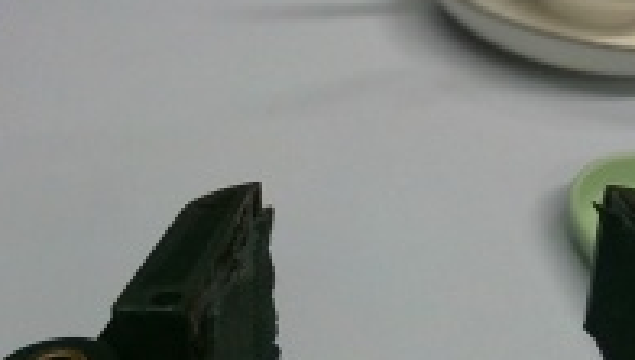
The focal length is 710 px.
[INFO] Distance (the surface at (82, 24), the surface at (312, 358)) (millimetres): 236
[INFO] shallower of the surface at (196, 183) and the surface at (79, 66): surface at (196, 183)
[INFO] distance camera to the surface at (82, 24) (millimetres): 368
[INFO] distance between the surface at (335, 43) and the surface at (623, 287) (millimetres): 280
